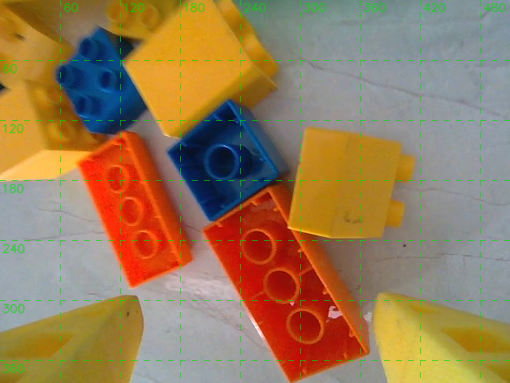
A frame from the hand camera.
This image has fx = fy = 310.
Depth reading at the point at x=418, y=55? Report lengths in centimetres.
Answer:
10.8 centimeters.
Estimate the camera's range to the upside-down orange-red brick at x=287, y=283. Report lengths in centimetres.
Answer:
11.4 centimeters.
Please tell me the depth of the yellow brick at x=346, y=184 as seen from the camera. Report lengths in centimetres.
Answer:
9.2 centimeters.
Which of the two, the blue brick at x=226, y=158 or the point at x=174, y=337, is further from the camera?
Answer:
The point at x=174, y=337.
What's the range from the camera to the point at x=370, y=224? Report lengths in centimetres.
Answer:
9.8 centimeters.
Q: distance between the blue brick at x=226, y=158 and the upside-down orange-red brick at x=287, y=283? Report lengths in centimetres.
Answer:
5.1 centimeters.
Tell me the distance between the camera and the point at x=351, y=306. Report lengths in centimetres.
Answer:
11.2 centimeters.
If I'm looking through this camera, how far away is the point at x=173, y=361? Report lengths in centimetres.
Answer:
15.4 centimeters.
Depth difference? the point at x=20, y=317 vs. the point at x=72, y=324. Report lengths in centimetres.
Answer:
11.6 centimeters.
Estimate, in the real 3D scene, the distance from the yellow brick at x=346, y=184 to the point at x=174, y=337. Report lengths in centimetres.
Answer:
11.6 centimeters.
